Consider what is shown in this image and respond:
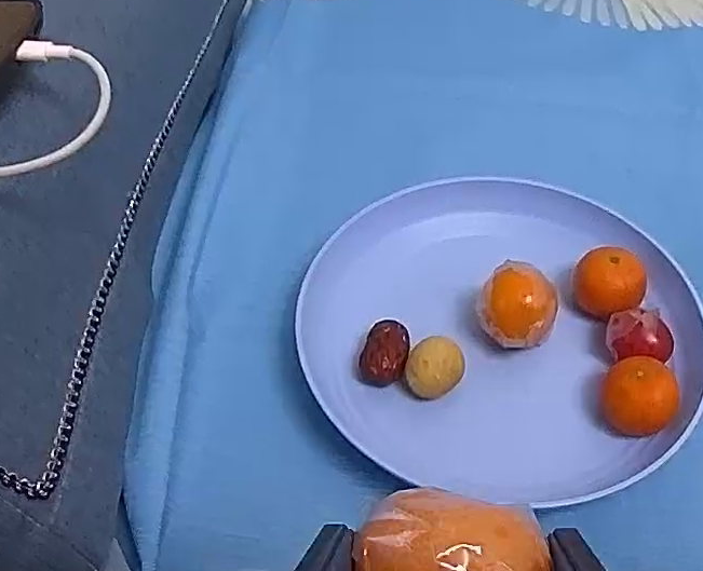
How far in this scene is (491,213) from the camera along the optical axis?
43.9 cm

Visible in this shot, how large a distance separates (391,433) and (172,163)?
0.703ft

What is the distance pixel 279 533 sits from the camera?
328 millimetres

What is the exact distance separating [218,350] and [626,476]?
202 mm

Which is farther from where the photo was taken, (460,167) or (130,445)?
(460,167)

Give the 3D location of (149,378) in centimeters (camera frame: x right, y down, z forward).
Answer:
(-9.5, 4.2, 36.7)

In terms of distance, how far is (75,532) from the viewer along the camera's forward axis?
0.947 ft

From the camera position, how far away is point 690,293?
38.1 cm

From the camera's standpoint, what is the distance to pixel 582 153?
0.496 m

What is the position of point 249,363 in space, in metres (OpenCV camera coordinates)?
(-0.049, 0.037, 0.386)

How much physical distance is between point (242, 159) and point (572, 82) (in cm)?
24.1

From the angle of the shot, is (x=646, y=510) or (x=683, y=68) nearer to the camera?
(x=646, y=510)

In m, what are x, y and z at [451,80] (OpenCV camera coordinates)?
(0.068, -0.145, 0.550)

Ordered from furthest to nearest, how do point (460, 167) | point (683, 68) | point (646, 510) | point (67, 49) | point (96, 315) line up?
1. point (683, 68)
2. point (460, 167)
3. point (96, 315)
4. point (646, 510)
5. point (67, 49)

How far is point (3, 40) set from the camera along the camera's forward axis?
0.988 feet

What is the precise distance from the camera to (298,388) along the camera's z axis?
37.5 cm

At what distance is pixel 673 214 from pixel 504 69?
173mm

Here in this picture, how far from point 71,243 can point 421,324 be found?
0.566 feet

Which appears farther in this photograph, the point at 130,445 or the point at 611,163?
the point at 611,163

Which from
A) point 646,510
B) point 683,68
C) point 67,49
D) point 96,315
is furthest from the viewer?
point 683,68

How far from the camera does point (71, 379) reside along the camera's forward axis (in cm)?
32.3

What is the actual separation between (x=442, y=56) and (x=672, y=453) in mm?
343

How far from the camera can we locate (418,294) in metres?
0.408
